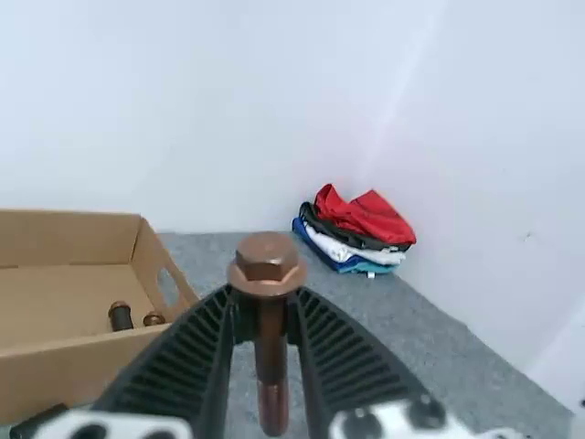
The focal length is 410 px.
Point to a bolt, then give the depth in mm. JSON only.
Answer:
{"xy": [267, 267], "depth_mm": 112}

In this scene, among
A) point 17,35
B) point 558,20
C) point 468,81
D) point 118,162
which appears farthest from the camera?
point 468,81

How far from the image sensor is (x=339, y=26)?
63.6 centimetres

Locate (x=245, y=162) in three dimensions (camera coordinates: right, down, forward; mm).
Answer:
(-72, -89, 644)

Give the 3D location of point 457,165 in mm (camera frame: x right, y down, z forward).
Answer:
(284, -91, 708)

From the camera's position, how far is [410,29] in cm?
74.1

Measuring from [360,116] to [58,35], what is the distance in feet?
1.656

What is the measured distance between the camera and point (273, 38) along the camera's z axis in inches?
22.56

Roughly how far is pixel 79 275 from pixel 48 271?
30 mm

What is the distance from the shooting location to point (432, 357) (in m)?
0.575

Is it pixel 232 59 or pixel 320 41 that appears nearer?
pixel 232 59

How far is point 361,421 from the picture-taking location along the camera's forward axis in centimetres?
7.2

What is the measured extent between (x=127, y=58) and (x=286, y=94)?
9.59 inches

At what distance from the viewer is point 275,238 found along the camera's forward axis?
0.401 feet

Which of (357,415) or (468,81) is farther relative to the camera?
(468,81)

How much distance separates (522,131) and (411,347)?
0.366 meters

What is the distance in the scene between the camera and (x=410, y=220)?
781 mm

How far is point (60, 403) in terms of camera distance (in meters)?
0.302
